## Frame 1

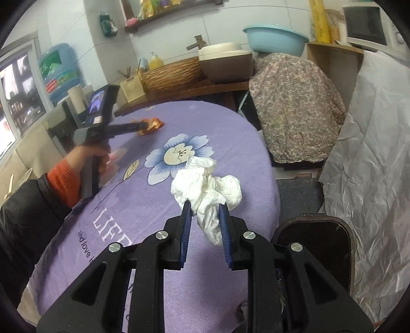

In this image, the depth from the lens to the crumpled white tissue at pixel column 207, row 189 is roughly 128 mm.
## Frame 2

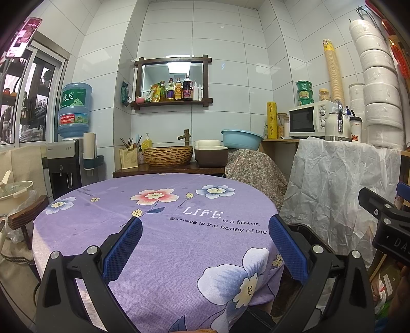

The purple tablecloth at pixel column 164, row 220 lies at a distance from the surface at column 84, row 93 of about 1048 mm.
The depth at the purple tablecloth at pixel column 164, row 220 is 343 mm.
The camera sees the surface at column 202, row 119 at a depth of 1433 mm.
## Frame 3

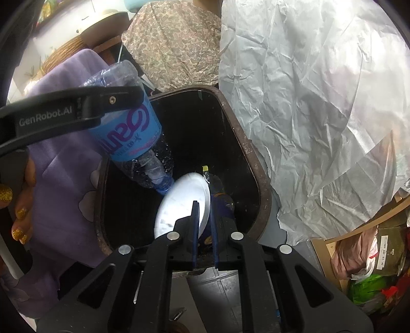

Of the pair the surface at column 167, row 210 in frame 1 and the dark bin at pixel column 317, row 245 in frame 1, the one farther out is the dark bin at pixel column 317, row 245 in frame 1.
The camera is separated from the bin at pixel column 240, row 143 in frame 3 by 186 mm.
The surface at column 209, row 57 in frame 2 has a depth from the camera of 1270 mm.
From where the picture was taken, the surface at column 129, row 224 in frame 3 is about 213 mm away.
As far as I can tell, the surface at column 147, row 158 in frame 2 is 1069 mm from the camera.
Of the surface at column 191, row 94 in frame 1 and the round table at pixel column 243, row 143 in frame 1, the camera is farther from the surface at column 191, row 94 in frame 1.
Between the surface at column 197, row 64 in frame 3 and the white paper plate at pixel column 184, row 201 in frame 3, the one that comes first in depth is the white paper plate at pixel column 184, row 201 in frame 3.
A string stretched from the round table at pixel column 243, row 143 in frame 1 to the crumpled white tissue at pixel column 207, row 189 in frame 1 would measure 168 mm.
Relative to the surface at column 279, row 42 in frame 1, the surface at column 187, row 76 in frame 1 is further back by 214 mm.
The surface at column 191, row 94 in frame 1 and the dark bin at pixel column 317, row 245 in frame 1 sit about 763 mm from each other.
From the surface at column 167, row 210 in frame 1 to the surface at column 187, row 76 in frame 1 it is 709 mm.
